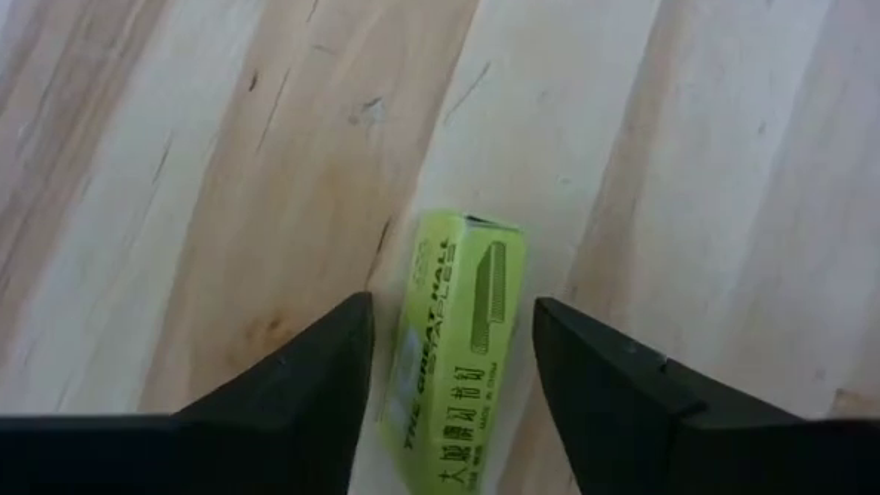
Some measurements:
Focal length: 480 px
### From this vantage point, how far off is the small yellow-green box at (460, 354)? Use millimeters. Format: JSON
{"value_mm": 85}

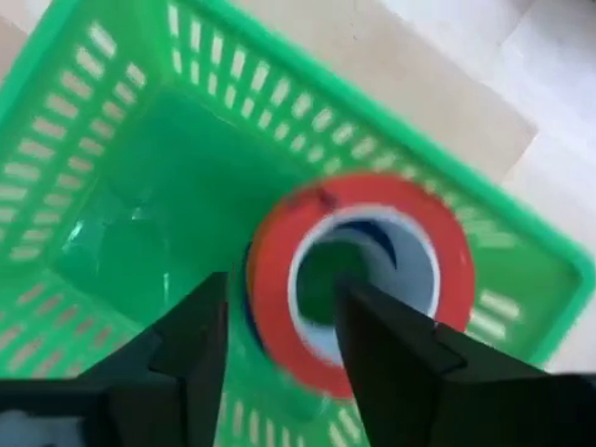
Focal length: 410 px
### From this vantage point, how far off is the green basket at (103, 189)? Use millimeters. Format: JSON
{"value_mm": 152}

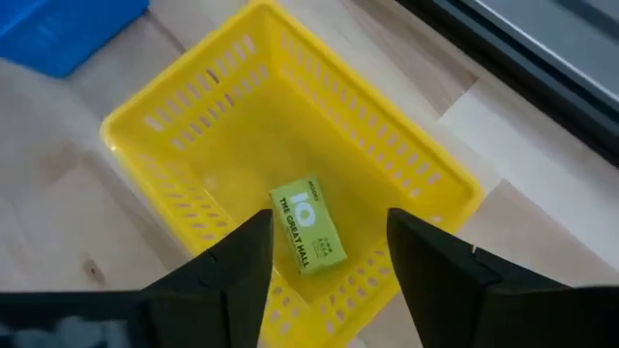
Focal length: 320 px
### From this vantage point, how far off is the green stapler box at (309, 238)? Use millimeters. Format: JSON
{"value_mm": 174}

